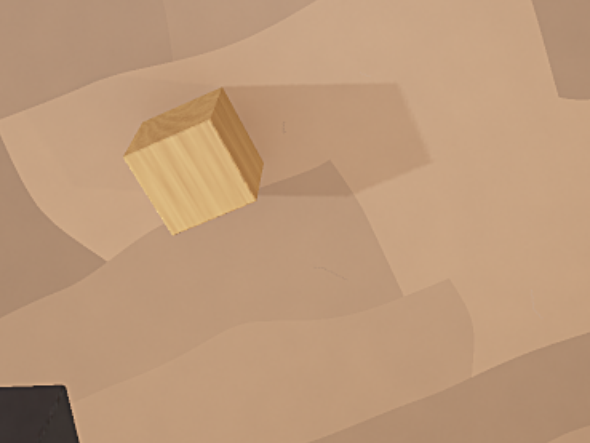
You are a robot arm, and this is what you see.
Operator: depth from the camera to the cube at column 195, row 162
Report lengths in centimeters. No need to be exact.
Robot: Approx. 20 cm.
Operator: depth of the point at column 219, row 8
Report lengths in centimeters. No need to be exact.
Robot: Approx. 21 cm.
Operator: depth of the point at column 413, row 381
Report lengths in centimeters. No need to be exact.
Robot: Approx. 26 cm.
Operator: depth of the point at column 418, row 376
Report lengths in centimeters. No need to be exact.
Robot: Approx. 26 cm.
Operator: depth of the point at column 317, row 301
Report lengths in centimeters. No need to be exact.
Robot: Approx. 25 cm.
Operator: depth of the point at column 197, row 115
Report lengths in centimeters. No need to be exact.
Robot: Approx. 20 cm.
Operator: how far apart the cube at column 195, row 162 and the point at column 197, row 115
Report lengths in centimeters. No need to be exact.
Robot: Approx. 1 cm.
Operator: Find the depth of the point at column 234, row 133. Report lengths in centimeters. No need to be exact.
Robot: Approx. 21 cm.
